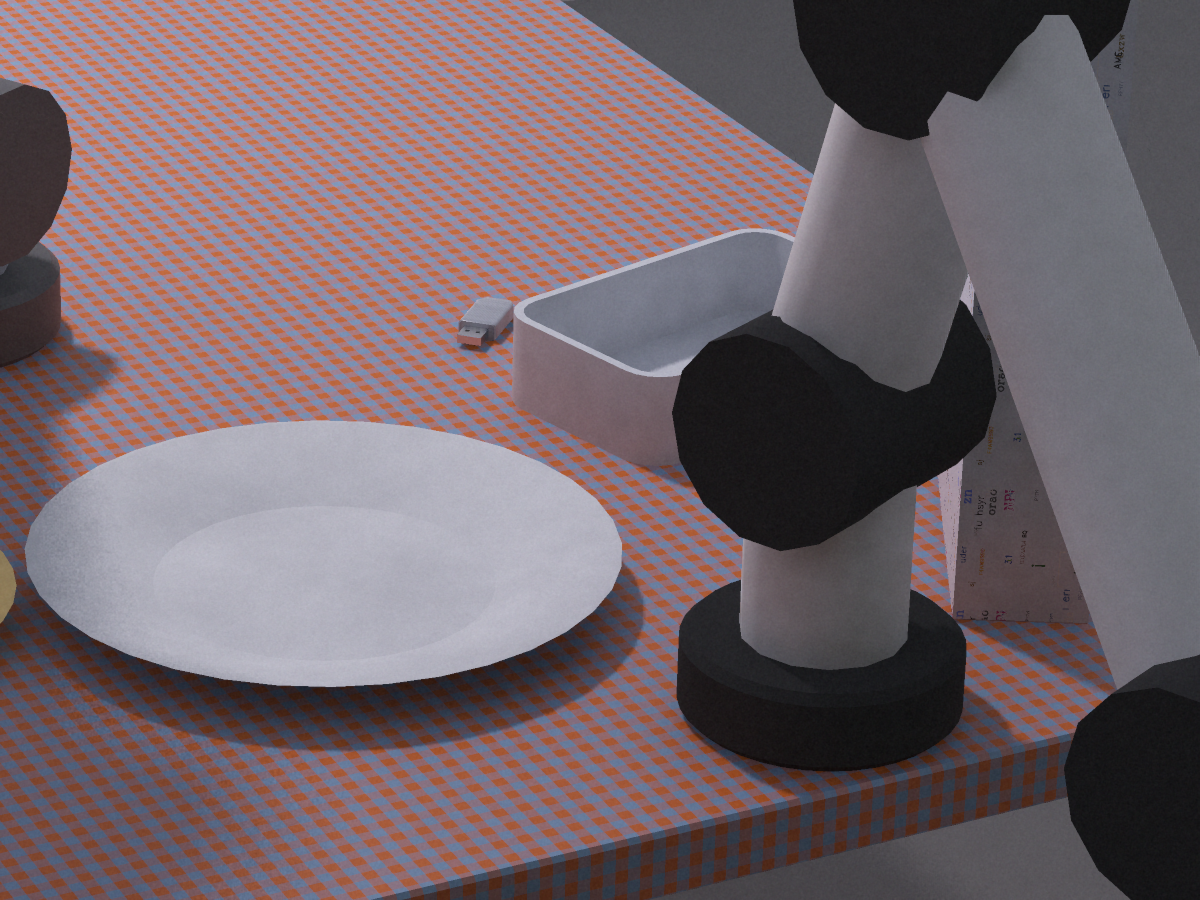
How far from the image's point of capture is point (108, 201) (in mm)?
2375

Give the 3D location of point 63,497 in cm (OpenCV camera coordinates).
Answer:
(-23.2, 2.1, 201.7)

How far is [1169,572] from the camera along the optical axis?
64.27 inches

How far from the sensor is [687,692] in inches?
74.04

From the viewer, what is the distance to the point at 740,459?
182.4 centimetres

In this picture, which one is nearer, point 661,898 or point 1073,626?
point 1073,626

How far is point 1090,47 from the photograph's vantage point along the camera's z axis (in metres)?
1.753

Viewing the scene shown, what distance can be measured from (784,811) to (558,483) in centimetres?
26.2

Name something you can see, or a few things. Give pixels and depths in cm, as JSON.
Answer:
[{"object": "USB stick", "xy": [484, 321], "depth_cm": 222.9}]

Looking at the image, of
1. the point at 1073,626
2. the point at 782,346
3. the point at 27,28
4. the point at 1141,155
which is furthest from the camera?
the point at 1141,155

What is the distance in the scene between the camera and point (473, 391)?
2.177 metres

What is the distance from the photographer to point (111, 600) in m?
1.951

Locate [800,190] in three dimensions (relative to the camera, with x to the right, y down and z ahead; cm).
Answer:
(10.4, -13.4, 241.5)

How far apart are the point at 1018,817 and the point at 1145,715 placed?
59.31 inches

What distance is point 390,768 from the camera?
185.0 cm

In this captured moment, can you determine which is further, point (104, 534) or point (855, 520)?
point (104, 534)

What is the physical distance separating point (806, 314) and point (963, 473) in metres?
0.178

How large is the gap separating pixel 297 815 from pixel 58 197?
0.483 m
